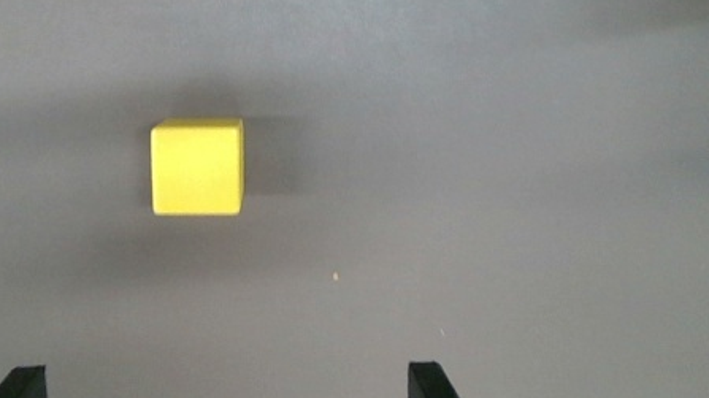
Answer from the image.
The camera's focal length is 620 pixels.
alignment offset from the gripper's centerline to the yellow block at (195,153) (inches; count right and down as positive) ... [-1.1, -1.5]
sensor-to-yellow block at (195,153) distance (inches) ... 13.5
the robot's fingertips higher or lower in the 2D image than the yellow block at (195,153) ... lower
